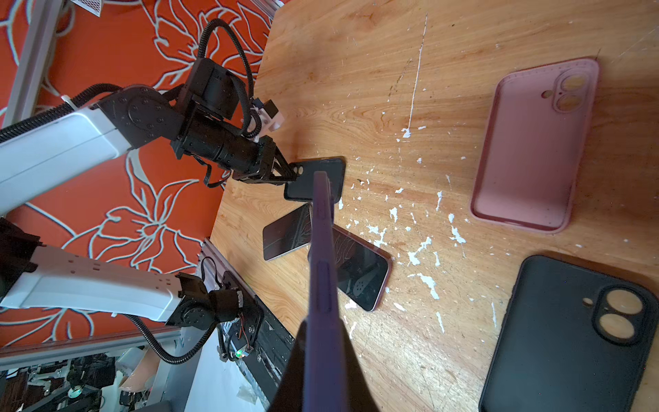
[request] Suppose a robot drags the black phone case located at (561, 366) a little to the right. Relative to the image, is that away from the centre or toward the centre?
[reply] away from the centre
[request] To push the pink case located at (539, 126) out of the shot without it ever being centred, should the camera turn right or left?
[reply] left
